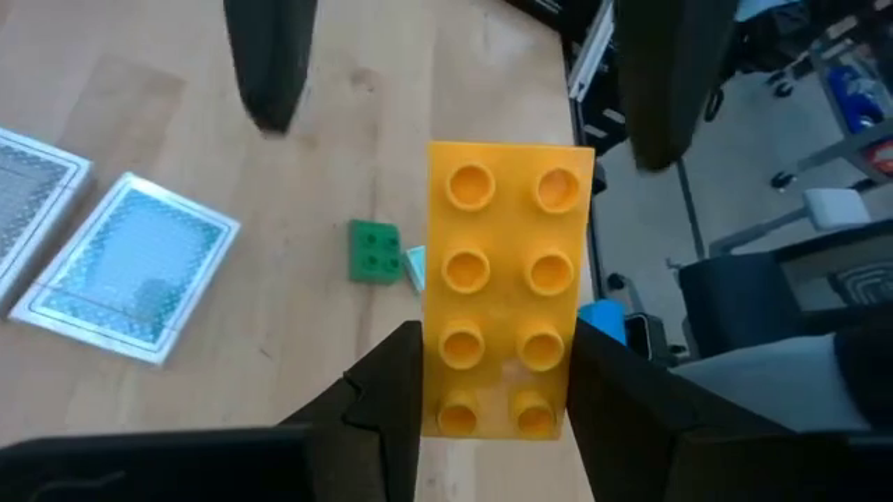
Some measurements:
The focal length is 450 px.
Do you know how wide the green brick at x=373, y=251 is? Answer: roughly 36 millimeters
